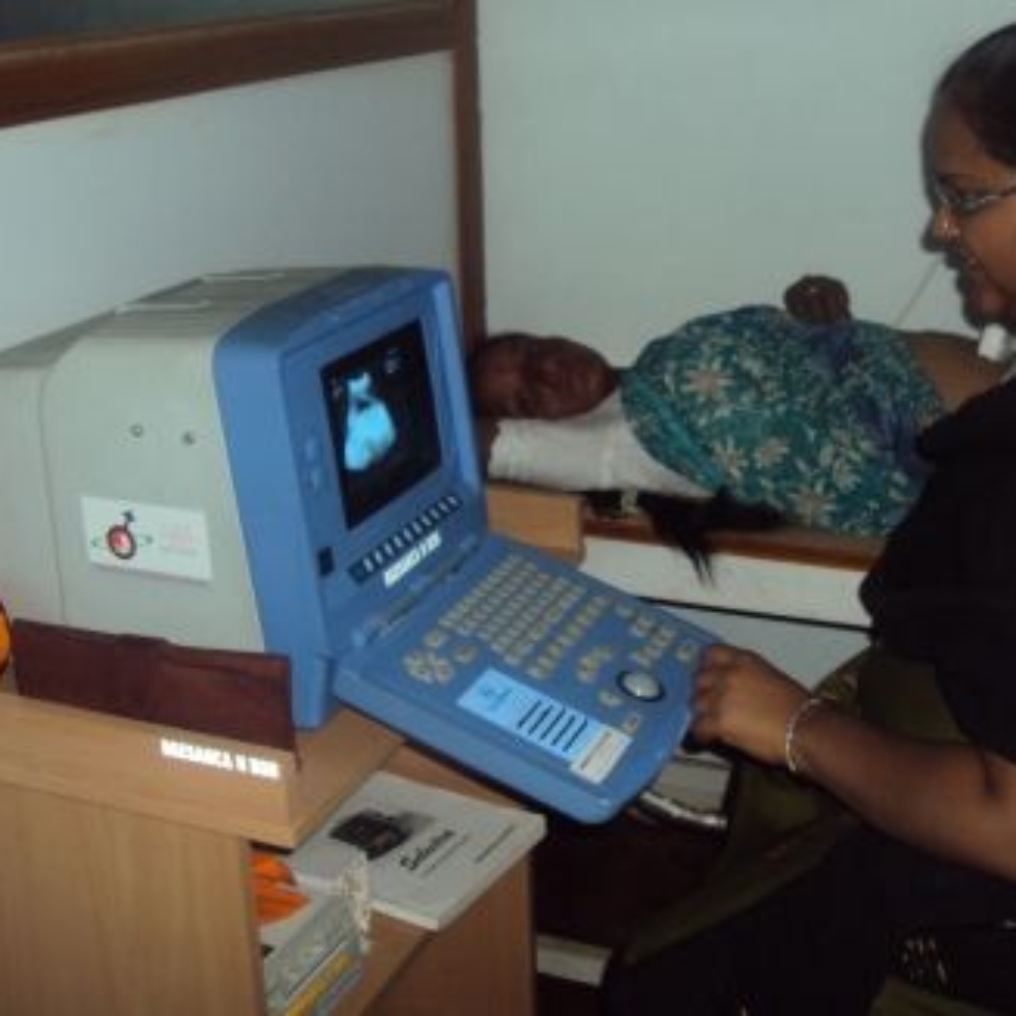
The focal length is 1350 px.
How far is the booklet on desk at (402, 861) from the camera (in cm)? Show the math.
Edge pixels: (291, 866), (544, 818)
Actual span ≈ 26.5 cm
Apparent span = sqrt((544 - 291)^2 + (866 - 818)^2) = 258 px
Depth = focal length * actual span / apparent span = 1350 * 26.5 / 258 = 138.7 cm
